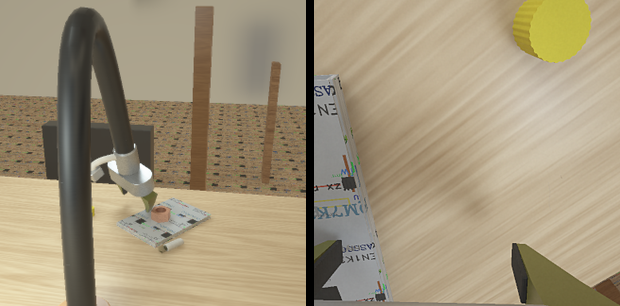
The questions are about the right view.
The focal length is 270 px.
the cap at (552, 28) camera range:
4 inches
measured depth of the point at (581, 258):
7 inches
the point at (465, 141) or the point at (331, 61) in front:
the point at (331, 61)
the point at (576, 99) vs the point at (473, 210) closest:
the point at (576, 99)
